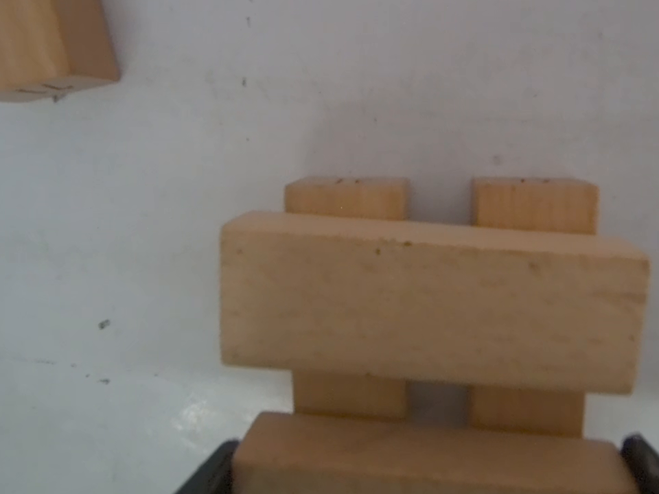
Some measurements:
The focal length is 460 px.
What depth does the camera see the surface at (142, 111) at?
Approx. 11 centimeters.

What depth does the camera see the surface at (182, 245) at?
Approx. 12 centimeters.

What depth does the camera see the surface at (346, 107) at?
Approx. 10 centimeters.

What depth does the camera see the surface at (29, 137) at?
Approx. 12 centimeters.

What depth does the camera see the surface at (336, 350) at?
Approx. 9 centimeters.

